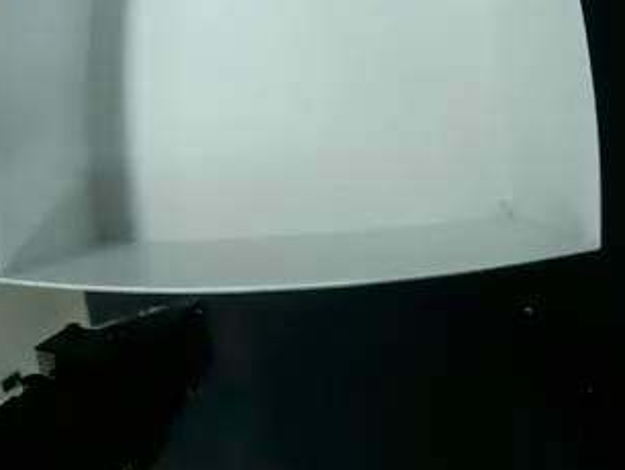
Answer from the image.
[request] Which of point 174,464 and point 82,3 is the camera farther from?
[reply] point 174,464
[request] If I drew a straight line from point 423,254 to point 356,7, how long would it be in inches?
[reply] approximately 8.1 inches
[request] For this image, determine the depth of point 423,254. Measure in inches.
[reply] approximately 9.9 inches
[request] Can you see whether point 442,468 or point 229,88 is farther from the camera?
[reply] point 442,468
[request] depth from camera for point 472,291
Measure in inches.
[reply] approximately 13.7 inches
[request] Checking: how far is point 356,7 from my camera right now in inches?
[reply] approximately 12.3 inches
